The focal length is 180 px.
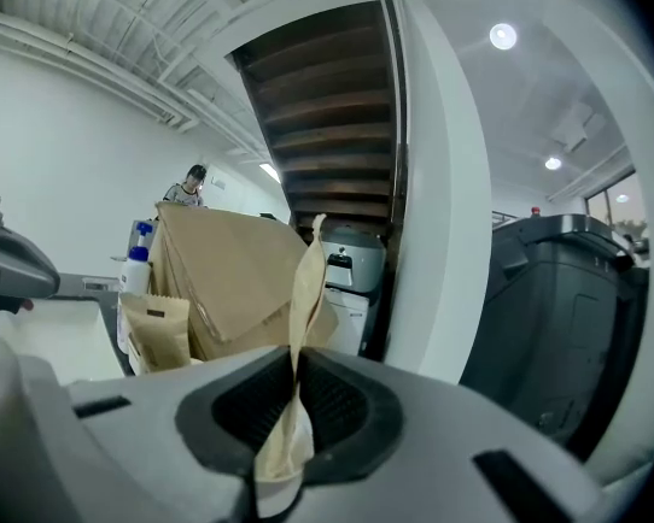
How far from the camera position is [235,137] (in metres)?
1.93

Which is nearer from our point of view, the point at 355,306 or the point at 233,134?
the point at 355,306

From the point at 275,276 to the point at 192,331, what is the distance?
21.4cm

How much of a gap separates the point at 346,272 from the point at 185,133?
2.76 metres

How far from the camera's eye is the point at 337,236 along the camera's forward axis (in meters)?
1.23

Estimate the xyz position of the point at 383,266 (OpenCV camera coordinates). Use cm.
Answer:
(39.2, 3.8, 126.3)

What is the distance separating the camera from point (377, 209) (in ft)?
6.40

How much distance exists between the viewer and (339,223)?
2.24 metres

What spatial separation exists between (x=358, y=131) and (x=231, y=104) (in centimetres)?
158.3

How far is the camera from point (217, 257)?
28.0 centimetres

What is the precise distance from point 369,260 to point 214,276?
3.359 feet

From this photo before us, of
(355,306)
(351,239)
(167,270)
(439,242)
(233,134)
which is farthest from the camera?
(233,134)

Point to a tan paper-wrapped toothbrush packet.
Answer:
(298, 325)

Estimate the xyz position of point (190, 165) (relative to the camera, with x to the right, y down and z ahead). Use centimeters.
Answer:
(-187.3, -135.7, 192.2)

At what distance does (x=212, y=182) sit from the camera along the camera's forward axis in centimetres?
231.6

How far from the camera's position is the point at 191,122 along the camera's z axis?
1490 mm

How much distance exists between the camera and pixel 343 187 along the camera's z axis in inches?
72.68

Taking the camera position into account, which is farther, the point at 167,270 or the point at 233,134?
the point at 233,134
